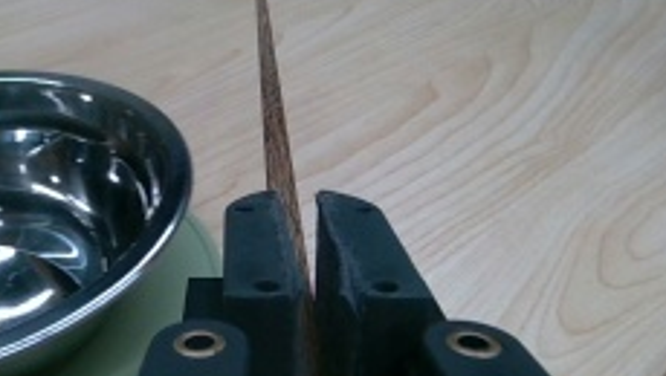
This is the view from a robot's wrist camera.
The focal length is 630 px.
Prompt: Say how far pixel (421, 325) is from the bowl at pixel (41, 174). Measure in inches. Answer in JSON.
Response: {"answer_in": 6.7}

Prompt: The bowl at pixel (41, 174): more than 20 inches from the lens or not? Answer in JSON.
Response: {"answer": false}

Prompt: what is distance of pixel (94, 284) to the camera
Measure in inches. Answer in JSON.
Response: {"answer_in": 5.4}

Prompt: closer to camera: pixel (421, 325) or pixel (571, 88)? Answer in JSON.
Response: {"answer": "pixel (421, 325)"}

Prompt: Do you think pixel (632, 238) or pixel (360, 279) is closer to the camera? Answer in JSON.
Response: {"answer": "pixel (360, 279)"}

Prompt: is pixel (476, 169) further away than 5.7 inches from cam
Answer in JSON.
Response: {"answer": true}

Prompt: Along the viewing direction, how far away is pixel (432, 21)? Measure in inches. Answer in JSON.
Response: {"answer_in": 16.1}

Prompt: Estimate, in the real 3D scene, the distance from pixel (94, 284) to pixel (632, 238). Measure in inches. Answer in JSON.
Response: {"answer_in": 8.0}

